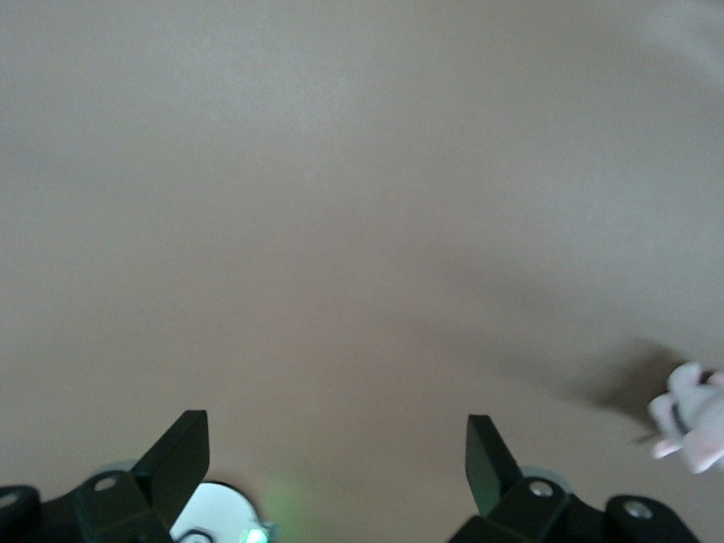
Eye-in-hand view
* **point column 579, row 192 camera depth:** 57.7 centimeters
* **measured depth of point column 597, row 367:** 63.1 centimeters
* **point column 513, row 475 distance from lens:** 11.4 centimeters
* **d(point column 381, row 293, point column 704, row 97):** 47.9 centimeters
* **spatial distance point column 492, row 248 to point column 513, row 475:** 51.1 centimeters
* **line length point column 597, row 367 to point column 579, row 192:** 25.4 centimeters
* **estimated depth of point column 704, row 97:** 54.7 centimeters
